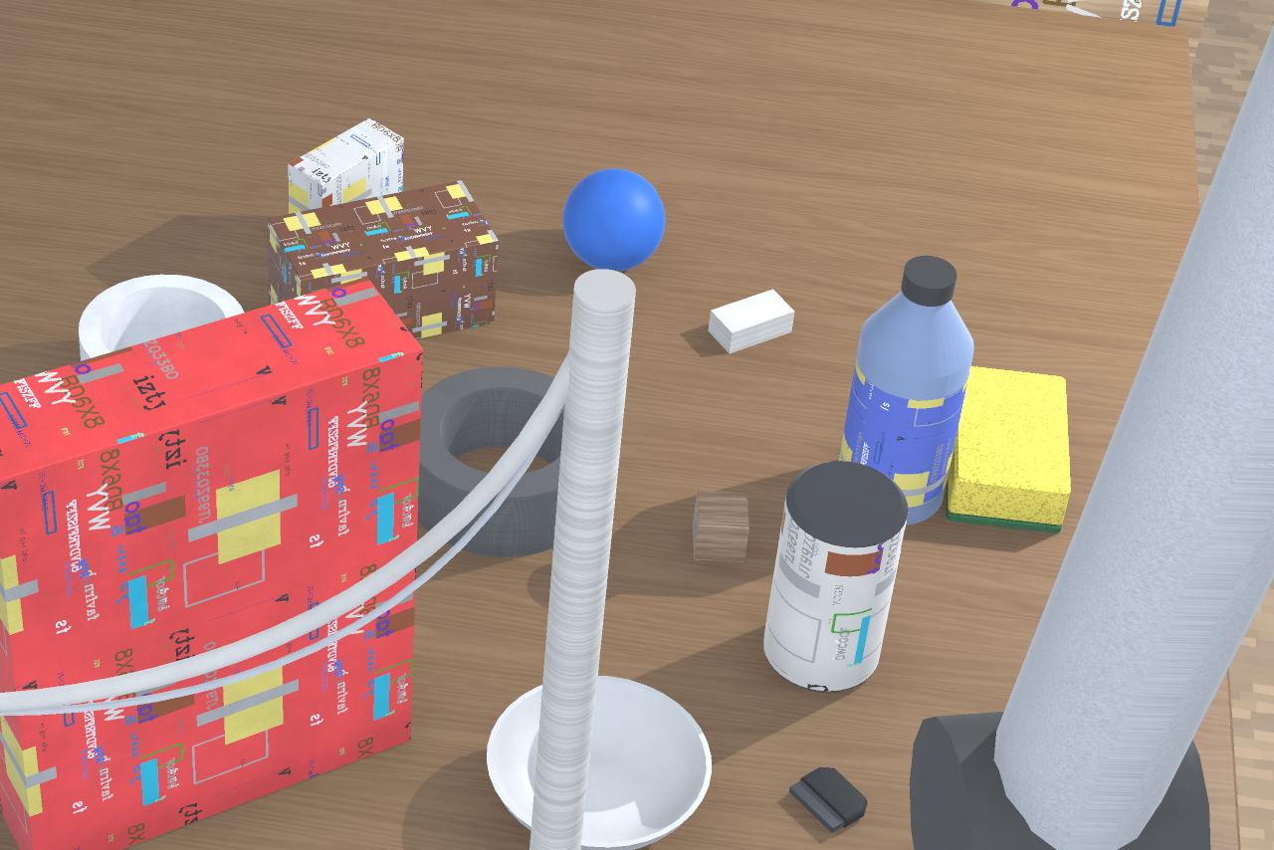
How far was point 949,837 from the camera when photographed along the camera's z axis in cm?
127.5

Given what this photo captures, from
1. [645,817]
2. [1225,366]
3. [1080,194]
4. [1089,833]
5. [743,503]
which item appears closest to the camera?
[1225,366]

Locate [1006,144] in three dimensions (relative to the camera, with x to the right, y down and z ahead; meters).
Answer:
(0.261, -0.198, 1.931)

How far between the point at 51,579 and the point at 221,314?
42.6 cm

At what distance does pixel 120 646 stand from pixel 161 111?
2.167 ft

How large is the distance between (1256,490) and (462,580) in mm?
640

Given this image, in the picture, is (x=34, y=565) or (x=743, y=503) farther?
(x=743, y=503)

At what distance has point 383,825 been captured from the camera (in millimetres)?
1433

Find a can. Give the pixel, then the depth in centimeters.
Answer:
[834, 575], 146.2 centimeters

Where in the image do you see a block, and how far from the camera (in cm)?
[750, 320], 173.7 cm

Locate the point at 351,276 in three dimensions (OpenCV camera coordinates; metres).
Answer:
(-0.174, -0.091, 1.668)

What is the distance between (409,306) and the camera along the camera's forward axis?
5.588 feet

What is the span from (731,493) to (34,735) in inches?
18.04

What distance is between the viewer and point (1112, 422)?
171.7cm

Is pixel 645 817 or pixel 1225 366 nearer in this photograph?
pixel 1225 366

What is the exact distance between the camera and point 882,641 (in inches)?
60.17

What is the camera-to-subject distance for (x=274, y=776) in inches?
56.52

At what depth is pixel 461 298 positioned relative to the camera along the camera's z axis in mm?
1717

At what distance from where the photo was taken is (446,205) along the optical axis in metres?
1.719
